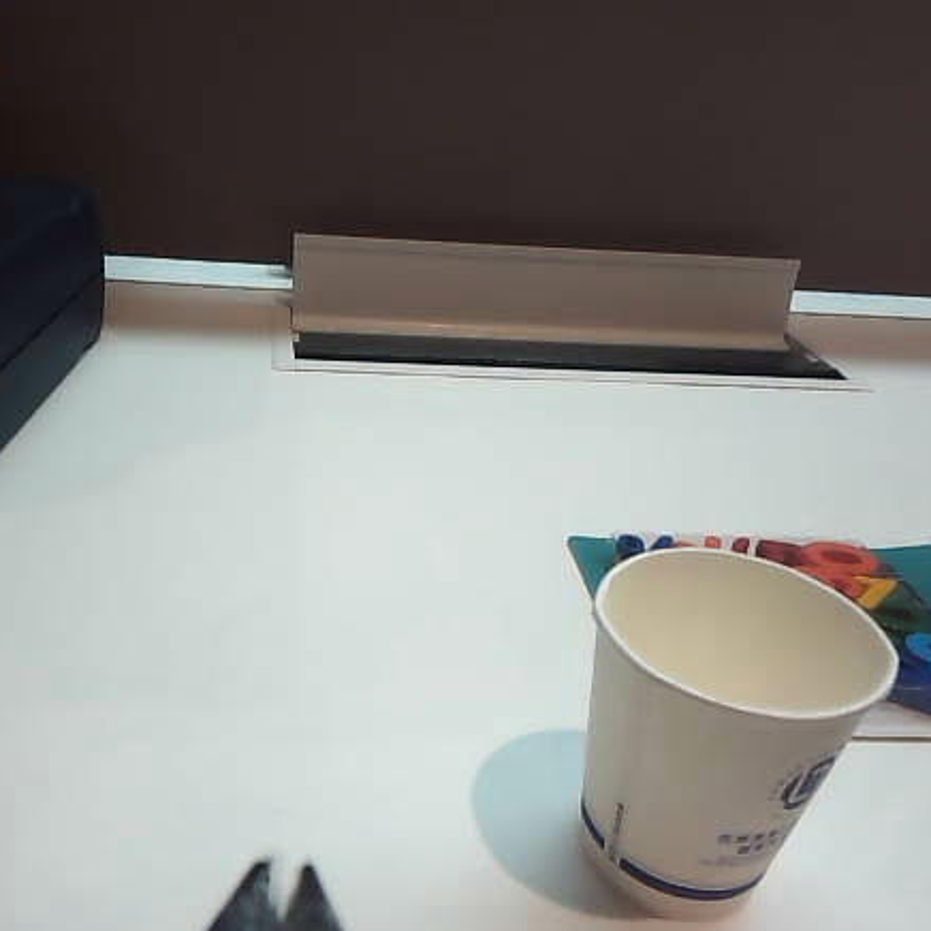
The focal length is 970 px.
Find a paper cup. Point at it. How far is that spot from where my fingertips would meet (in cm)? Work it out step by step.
Where the fingertips would meet: at (280, 904), depth ≈ 9.5 cm
Paper cup: at (720, 727), depth ≈ 22.9 cm
Forward = object depth - fingertip depth = 22.9 - 9.5 = 13.4 cm
Right of the fingertips ≈ 9.1 cm
Down from the fingertips ≈ 1.2 cm
Distance = sqrt(forward^2 + right^2 + down^2) = sqrt(13.4^2 + 9.1^2 + 1.2^2) = 16.2 cm
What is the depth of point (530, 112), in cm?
66.5
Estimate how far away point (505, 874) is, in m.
0.284
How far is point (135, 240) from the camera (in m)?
0.690
